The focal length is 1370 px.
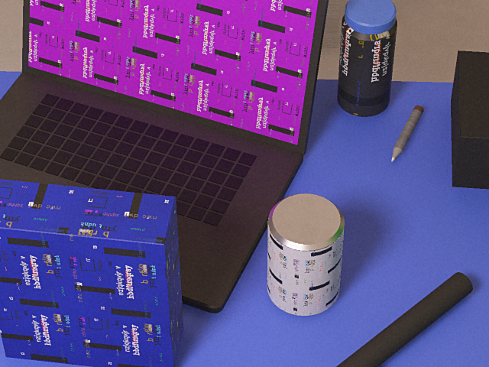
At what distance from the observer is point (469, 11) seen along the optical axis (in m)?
2.97

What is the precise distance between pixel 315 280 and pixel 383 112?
31.6cm

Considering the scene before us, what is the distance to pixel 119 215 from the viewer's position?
121.1cm

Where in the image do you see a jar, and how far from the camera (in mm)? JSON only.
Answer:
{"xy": [367, 56], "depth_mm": 1502}

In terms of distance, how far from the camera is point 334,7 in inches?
110.38

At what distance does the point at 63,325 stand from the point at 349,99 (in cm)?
45.4

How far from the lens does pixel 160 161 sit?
1.51 m

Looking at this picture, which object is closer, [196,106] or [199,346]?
[199,346]

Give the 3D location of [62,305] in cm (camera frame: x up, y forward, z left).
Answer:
(-11.3, 127.3, 16.9)

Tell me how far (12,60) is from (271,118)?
4.781 feet

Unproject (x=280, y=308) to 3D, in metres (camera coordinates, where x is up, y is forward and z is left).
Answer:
(-0.126, 1.381, -0.037)

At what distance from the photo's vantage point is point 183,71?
1.53 m

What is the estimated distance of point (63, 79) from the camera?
1599 mm

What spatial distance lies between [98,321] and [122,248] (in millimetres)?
114

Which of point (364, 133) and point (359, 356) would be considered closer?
point (359, 356)

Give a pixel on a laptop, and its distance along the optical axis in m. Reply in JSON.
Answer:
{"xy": [170, 114], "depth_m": 1.564}

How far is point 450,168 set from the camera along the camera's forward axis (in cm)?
152.1

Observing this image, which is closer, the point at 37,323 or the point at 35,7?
the point at 37,323

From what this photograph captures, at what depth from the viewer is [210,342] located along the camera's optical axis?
1360mm
